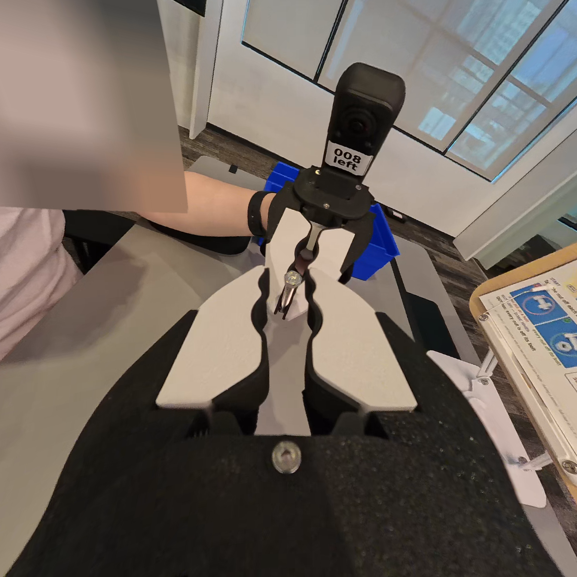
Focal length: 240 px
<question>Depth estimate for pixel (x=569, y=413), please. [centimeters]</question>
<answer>The z-distance from the camera to pixel (x=569, y=413) is 27.6 cm.</answer>
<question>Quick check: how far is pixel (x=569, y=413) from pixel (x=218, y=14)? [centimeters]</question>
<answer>The estimated distance from pixel (x=218, y=14) to pixel (x=569, y=413) is 297.8 cm.</answer>
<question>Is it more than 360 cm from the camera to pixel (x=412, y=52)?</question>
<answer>No.</answer>
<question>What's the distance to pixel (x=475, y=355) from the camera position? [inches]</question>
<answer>Relative to the camera, pixel (x=475, y=355) sits at a depth of 21.6 in.</answer>
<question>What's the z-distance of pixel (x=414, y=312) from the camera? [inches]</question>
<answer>Pixel (x=414, y=312) lies at roughly 22.3 in from the camera.</answer>
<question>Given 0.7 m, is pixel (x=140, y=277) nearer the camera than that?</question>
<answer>Yes.</answer>
